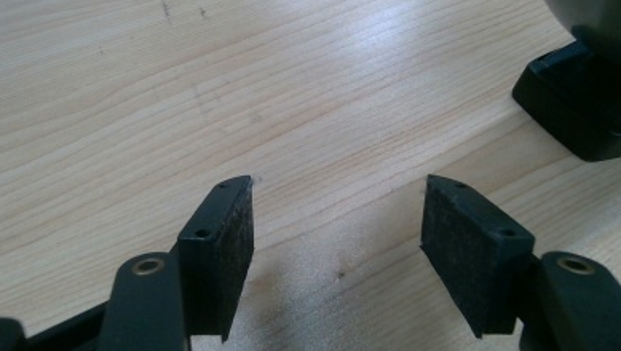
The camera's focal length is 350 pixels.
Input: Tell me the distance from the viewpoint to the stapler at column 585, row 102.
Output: Maybe 12.8cm.
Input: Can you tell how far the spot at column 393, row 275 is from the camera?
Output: That's 11.3cm.
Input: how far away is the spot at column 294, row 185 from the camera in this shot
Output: Somewhere near 13.5cm.
